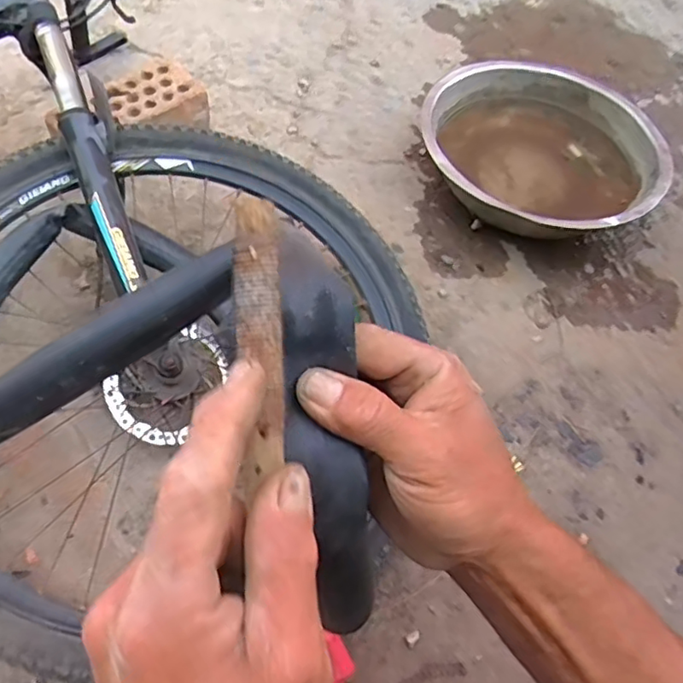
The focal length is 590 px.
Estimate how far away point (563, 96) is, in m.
0.89
